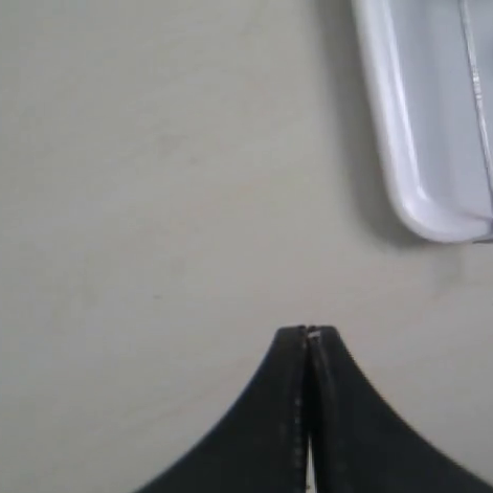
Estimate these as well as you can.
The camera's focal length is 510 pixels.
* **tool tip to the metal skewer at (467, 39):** 189 millimetres
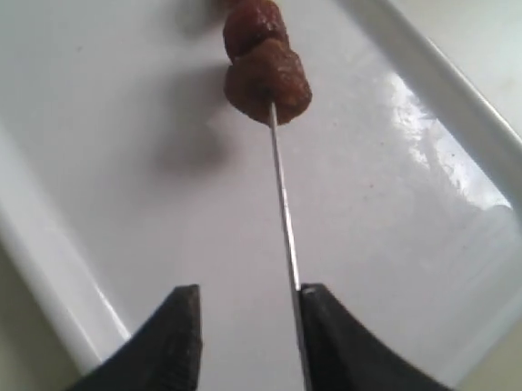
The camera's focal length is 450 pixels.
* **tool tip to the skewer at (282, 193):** 66 millimetres
